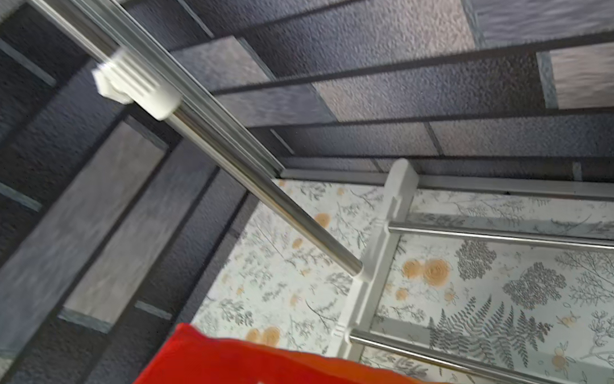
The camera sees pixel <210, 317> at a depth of 0.767 m.
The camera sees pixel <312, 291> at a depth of 0.647 m.
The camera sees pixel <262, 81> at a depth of 0.683 m.
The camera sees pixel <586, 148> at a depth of 0.427 m.
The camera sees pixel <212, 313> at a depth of 0.770 m.
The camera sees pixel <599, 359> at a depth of 0.342 m.
